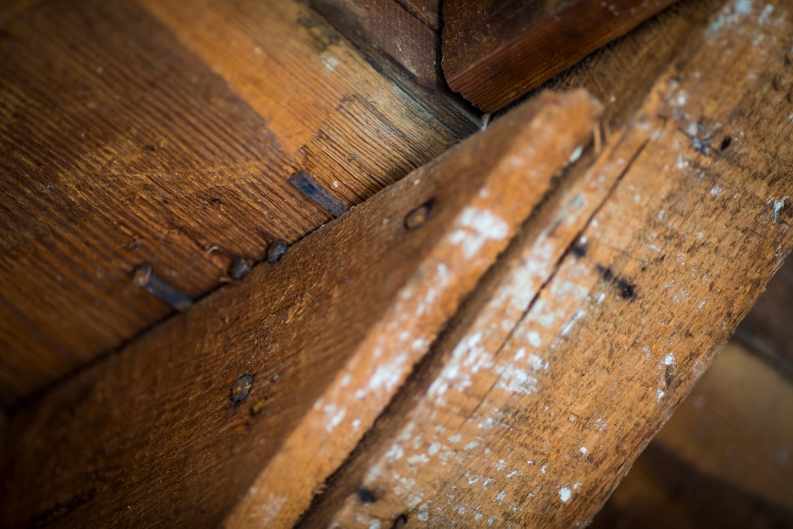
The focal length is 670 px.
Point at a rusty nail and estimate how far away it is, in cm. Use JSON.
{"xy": [160, 288], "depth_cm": 23.3}
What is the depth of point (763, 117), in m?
0.167
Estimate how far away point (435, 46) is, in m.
0.204
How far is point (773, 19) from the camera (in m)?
0.160
